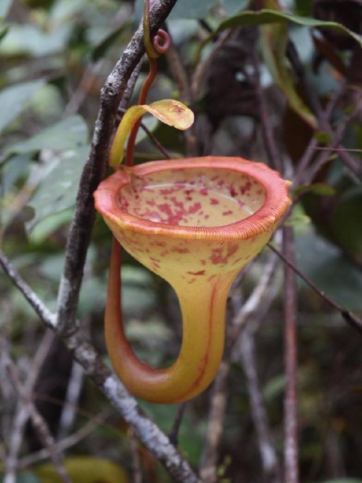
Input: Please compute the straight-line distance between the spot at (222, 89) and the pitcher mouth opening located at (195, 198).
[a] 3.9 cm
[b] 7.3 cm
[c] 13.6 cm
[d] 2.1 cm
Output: c
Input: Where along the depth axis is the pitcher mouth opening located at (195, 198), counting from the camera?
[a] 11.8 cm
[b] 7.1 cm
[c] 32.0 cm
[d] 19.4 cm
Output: c
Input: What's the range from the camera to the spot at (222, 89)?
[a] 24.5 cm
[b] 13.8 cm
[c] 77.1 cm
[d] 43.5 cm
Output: d
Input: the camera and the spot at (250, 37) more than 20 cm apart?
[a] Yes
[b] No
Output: a
